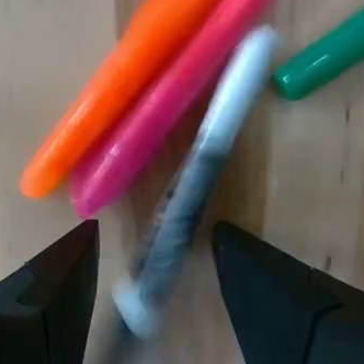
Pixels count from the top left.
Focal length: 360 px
fingertip proximity winner the white-barrelled marker at column 200, row 166 vs the orange marker at column 119, row 77 = the white-barrelled marker
